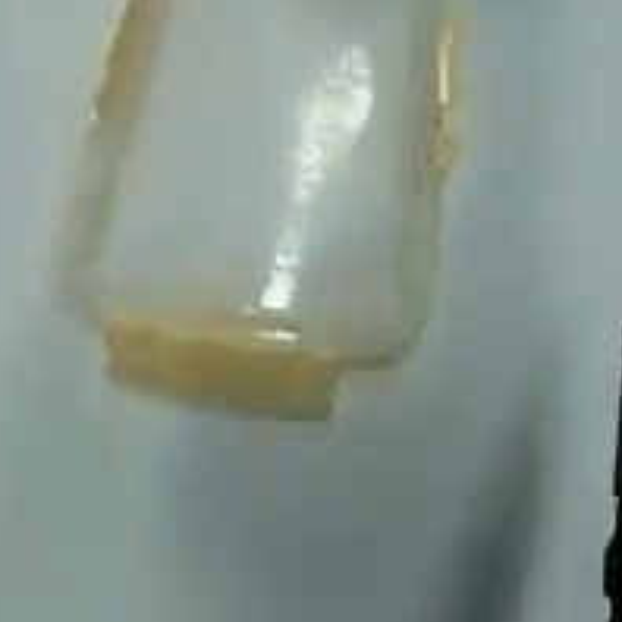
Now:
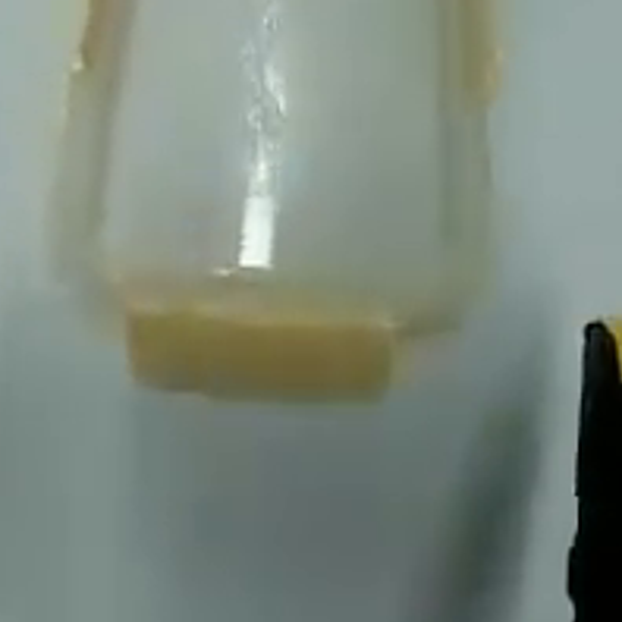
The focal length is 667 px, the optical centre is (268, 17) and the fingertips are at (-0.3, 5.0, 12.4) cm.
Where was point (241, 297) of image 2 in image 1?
[208, 330]
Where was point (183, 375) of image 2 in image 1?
[156, 397]
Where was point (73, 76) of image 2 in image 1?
[90, 128]
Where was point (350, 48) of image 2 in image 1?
[333, 122]
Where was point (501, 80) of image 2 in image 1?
[459, 162]
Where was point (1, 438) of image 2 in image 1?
[3, 446]
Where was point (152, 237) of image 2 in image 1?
[141, 273]
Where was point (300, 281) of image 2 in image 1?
[261, 317]
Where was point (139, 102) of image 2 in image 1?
[145, 155]
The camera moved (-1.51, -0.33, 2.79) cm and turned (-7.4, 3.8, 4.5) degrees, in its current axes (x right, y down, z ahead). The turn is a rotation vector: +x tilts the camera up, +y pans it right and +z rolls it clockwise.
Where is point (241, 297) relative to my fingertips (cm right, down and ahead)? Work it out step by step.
In image 1: (208, 330)
Lens distortion: too large to triangulate
Depth by eye ≈ 15.6 cm
Right of the camera ≈ -0.7 cm
Down from the camera ≈ 7.0 cm
From the fingertips = (right, down, depth) - fingertips = (-0.7, 7.0, 15.6) - (-0.3, 5.0, 12.4) = (-0.4, 2.0, 3.2) cm
Between the fingers? no
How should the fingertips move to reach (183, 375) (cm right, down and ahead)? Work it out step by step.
In image 1: (156, 397)
Lens distortion: too large to triangulate
Depth by eye ≈ 14.7 cm
Right of the camera ≈ -2.1 cm
Down from the camera ≈ 8.9 cm
From the fingertips = (right, down, depth) - fingertips = (-2.1, 8.9, 14.7) - (-0.3, 5.0, 12.4) = (-1.8, 3.9, 2.3) cm
Between the fingers? no
